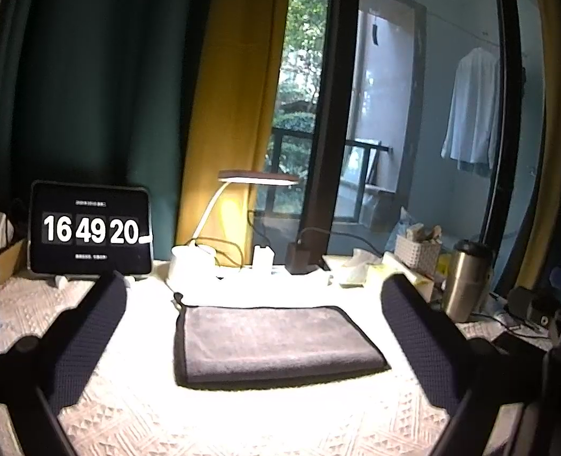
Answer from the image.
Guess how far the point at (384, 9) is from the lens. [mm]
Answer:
~2013 mm
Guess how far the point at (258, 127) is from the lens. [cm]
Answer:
~64.4 cm
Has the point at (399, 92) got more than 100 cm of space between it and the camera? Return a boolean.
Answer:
true
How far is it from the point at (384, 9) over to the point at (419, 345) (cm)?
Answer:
~266.7 cm
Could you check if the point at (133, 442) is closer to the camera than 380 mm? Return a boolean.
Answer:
true
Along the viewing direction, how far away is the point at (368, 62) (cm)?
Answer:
~239.2 cm
